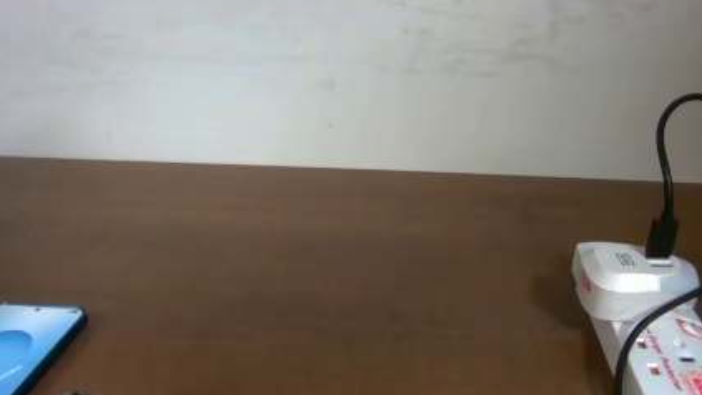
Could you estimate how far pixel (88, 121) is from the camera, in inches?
25.5 in
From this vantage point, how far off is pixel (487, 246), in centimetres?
47.7 cm
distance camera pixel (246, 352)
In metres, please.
0.354 m
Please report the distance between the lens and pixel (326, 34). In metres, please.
0.575 m
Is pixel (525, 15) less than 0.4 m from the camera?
no
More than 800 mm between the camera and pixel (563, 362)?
no
